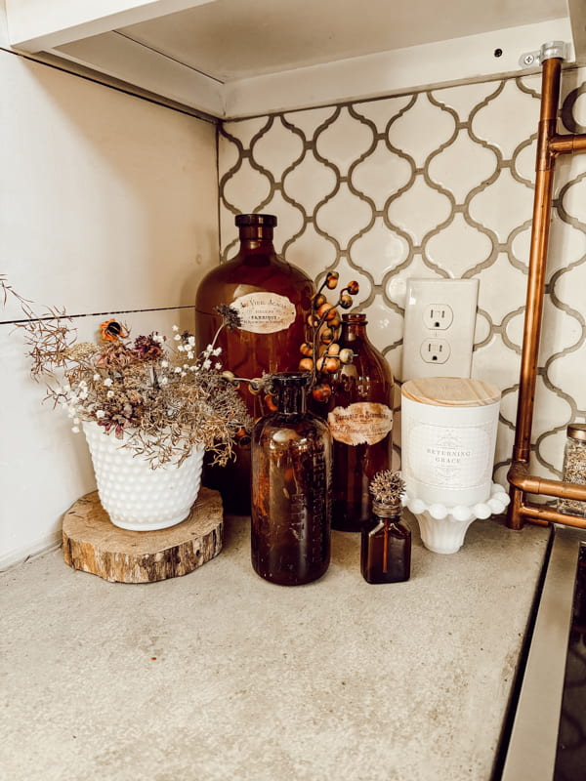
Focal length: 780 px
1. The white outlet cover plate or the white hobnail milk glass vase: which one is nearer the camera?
The white hobnail milk glass vase.
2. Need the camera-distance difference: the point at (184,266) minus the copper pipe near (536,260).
About 6.4 in.
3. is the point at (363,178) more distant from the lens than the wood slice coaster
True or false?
True.
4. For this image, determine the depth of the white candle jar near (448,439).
About 29.3 in.
